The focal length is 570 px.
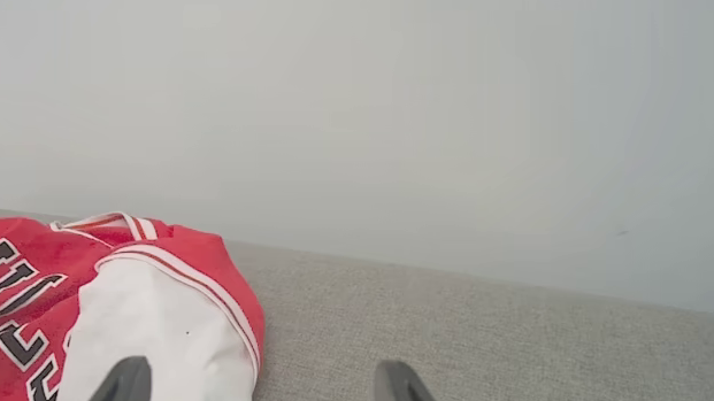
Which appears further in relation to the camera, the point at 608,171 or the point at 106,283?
the point at 608,171

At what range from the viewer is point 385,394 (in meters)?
0.10

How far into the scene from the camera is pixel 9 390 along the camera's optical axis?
27.1 cm

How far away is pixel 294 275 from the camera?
42.4cm

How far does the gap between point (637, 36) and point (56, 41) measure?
0.56 meters

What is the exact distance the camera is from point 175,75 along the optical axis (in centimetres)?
60.1

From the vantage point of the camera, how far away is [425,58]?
0.55m

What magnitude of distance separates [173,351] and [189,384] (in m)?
0.02

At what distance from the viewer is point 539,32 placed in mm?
520

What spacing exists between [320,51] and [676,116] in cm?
30.6

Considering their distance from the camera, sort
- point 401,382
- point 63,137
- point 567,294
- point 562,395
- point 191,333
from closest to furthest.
point 401,382, point 191,333, point 562,395, point 567,294, point 63,137

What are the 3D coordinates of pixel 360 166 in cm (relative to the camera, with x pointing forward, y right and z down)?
(60.7, 0.2, -3.4)

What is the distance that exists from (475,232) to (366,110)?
167 mm

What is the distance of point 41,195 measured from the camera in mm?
711

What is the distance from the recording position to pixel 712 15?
0.49 metres

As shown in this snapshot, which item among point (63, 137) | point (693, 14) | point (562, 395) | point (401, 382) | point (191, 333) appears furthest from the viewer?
point (63, 137)

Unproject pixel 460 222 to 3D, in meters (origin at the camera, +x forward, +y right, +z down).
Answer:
(0.612, 0.103, 0.024)

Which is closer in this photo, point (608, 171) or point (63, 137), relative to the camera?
point (608, 171)

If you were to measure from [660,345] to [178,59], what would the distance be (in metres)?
0.49

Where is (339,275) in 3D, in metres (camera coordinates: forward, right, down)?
(0.427, -0.013, 0.056)

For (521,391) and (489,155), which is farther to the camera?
(489,155)

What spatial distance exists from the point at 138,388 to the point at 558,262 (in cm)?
57.2

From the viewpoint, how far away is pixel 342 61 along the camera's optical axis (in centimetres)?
56.2
